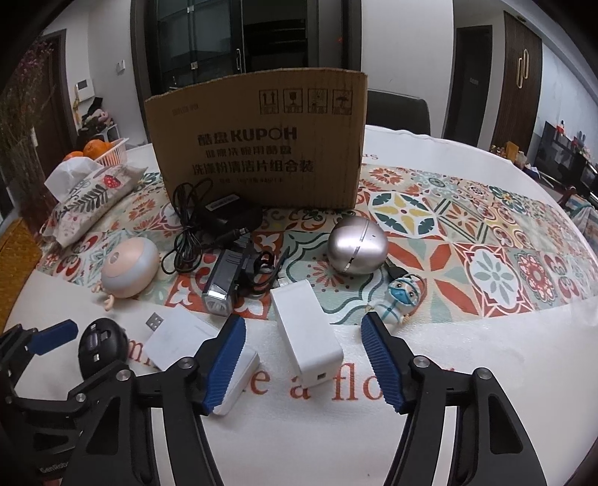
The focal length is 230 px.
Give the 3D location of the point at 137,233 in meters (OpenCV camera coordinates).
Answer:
(-0.214, -0.032, 0.243)

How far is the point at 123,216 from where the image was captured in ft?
0.907

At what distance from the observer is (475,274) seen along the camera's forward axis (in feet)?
0.606

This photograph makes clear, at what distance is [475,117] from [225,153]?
3239 mm

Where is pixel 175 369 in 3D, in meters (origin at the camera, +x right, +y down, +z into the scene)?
(-0.045, 0.040, 0.066)

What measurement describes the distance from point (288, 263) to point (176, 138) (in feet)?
0.579

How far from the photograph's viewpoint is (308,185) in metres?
0.225

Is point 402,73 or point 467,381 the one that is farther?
point 402,73

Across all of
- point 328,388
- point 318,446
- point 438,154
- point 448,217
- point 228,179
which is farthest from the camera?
point 438,154

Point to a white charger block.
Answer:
(307, 337)

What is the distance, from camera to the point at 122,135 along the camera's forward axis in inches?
49.79

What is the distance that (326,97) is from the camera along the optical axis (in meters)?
0.158

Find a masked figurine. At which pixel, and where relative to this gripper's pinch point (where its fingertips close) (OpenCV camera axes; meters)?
(402,299), offset (0.066, -0.008, 0.014)

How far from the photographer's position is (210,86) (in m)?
0.152

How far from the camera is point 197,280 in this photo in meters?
0.188

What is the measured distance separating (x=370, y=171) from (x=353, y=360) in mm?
291

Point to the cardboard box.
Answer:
[258,142]

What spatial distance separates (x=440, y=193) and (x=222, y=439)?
0.382m

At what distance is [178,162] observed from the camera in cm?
21.2

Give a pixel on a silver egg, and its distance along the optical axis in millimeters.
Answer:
[357, 245], 175 millimeters

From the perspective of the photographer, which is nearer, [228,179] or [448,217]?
[228,179]

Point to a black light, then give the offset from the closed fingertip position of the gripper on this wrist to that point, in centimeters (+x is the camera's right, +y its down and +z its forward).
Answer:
(224,288), offset (-5.5, -1.5, 2.2)
